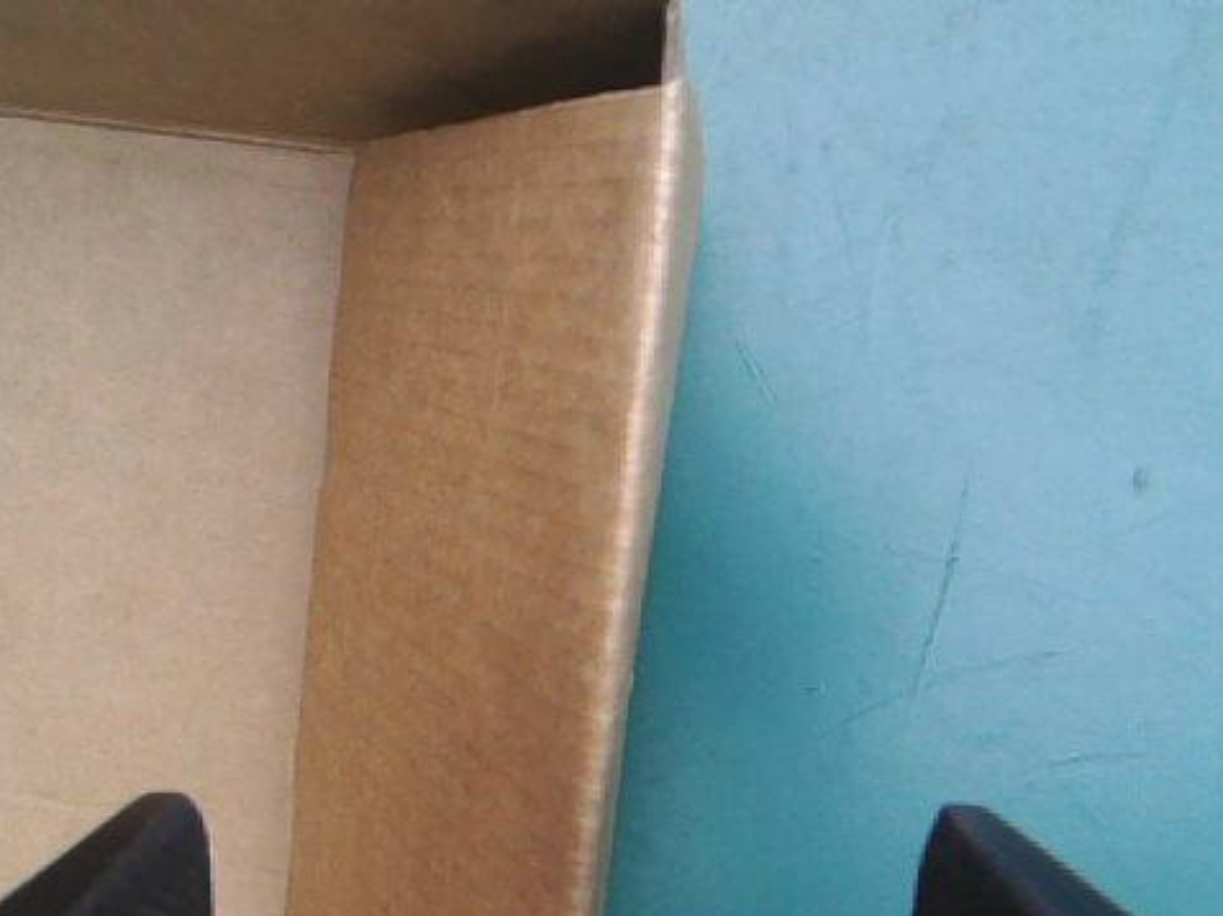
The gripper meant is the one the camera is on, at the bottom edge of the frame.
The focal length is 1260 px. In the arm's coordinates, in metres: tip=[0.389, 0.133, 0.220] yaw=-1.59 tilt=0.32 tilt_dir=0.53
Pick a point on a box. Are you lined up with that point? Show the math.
Box: pixel (206, 357)
Going straight down, the gripper lands at: (592, 821)
Gap right in the picture ≈ -0.094 m
Gap up in the picture ≈ 0.058 m
Picture right, in the arm's axes = (cos(yaw), sin(yaw)) = (cos(-1.59), sin(-1.59)) = (-0.019, -1.000)
Picture up, in the arm's axes = (-sin(yaw), cos(yaw)) = (1.000, -0.019)
Move = gap right · picture right + gap up · picture up = -0.094 · (-0.019, -1.000) + 0.058 · (1.000, -0.019) = (0.060, 0.093) m
Goal = tip + move = (0.389, 0.133) + (0.060, 0.093) = (0.449, 0.226) m
Distance to move = √(0.060² + 0.093²) = 0.111 m
Lined up (within 0.02 m)? 0.111 ≥ 0.02, so no
